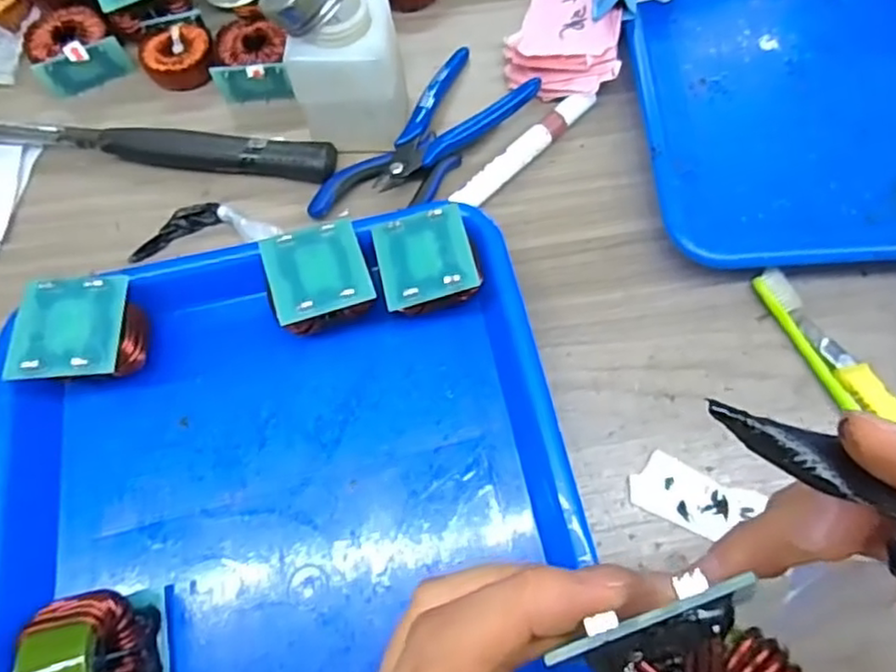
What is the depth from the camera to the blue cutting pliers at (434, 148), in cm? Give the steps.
Opposite edges: (469, 54), (309, 216)
True size across the line of sight ≈ 13.7 cm
Size in the image = √((469 - 309)² + (216 - 54)²) = 228 px
Focal length ≈ 660 px
Distance = focal length · true size / size in the image = 660 · 13.7 / 228 = 39.7 cm
